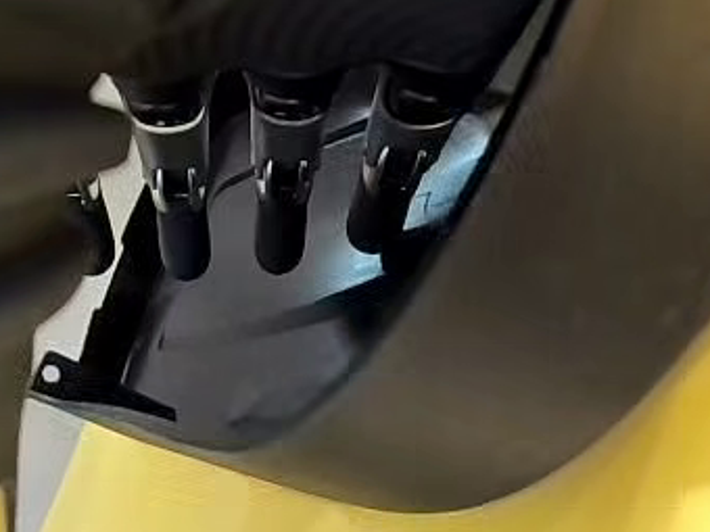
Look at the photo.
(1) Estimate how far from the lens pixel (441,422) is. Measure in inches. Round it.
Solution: 5 inches.
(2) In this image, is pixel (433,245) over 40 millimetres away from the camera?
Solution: Yes.
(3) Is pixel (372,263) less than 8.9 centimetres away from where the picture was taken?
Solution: No.
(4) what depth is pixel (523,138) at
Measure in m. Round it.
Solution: 0.09 metres.
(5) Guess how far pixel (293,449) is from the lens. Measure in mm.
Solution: 116 millimetres.
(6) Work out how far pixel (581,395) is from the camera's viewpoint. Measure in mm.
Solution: 121 millimetres.
